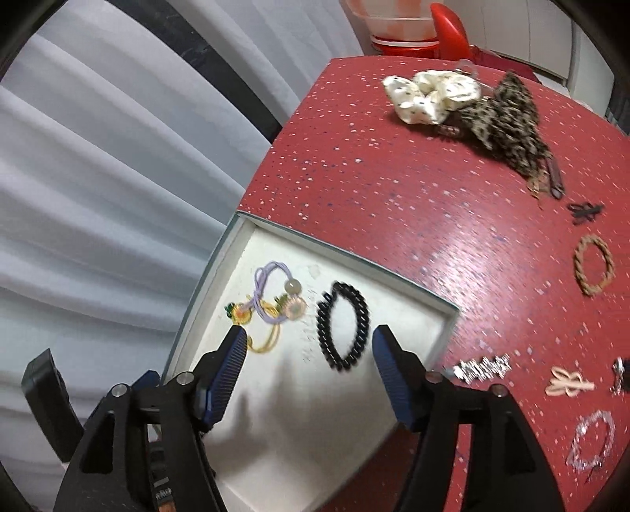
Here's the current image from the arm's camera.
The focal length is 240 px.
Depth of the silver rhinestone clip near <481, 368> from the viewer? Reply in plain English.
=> 12.4cm.
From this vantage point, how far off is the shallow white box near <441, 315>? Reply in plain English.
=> Roughly 15.1cm.
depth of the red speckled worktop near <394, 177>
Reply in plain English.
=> Around 19.9cm.
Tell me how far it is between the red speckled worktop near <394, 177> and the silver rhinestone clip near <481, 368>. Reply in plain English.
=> The distance is about 17.4cm.
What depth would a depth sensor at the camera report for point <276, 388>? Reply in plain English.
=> Depth: 19.1cm.
